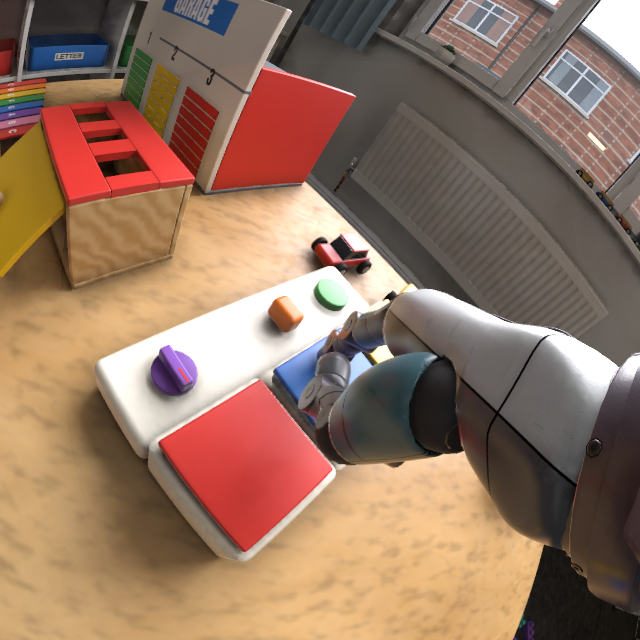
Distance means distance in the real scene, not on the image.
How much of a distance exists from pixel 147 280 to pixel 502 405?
0.33 metres

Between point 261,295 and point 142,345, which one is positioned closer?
point 142,345

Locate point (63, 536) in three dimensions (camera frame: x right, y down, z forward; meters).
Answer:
(-0.178, 0.150, 0.145)

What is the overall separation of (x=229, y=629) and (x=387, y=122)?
1.53 m

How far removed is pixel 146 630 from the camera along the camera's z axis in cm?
13.3

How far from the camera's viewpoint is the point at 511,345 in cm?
7.7

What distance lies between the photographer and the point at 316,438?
0.14m

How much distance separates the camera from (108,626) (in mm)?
121

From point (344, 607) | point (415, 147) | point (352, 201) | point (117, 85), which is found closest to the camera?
point (344, 607)

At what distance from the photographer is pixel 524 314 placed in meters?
1.14

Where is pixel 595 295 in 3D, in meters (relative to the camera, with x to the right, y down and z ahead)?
(1.024, -0.091, 0.931)

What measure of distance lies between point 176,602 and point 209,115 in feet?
1.70

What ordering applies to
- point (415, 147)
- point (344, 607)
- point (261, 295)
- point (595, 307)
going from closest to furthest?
point (344, 607)
point (261, 295)
point (595, 307)
point (415, 147)

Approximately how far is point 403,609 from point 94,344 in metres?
0.37

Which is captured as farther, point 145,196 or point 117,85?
point 117,85

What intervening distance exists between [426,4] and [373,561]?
1.89 m

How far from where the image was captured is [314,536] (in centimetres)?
23.9

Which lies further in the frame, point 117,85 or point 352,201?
point 352,201

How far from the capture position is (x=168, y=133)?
0.44 metres

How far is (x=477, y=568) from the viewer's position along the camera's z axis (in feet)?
0.92

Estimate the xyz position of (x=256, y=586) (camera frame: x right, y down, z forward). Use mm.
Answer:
(-48, 203, 192)

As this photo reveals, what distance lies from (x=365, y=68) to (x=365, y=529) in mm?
1693

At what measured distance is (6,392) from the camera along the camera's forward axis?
0.17 meters
